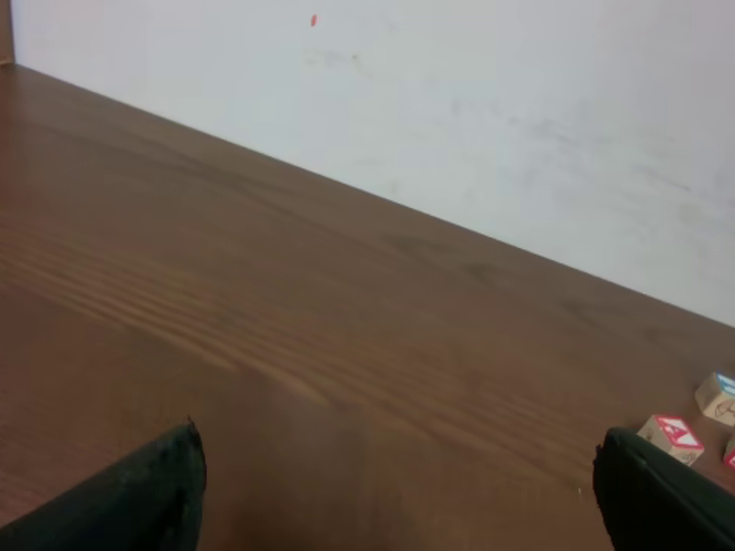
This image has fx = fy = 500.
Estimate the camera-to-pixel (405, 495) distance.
28.3 centimetres.

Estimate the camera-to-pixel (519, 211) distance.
58.6 centimetres.

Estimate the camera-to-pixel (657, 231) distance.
56.0 centimetres.

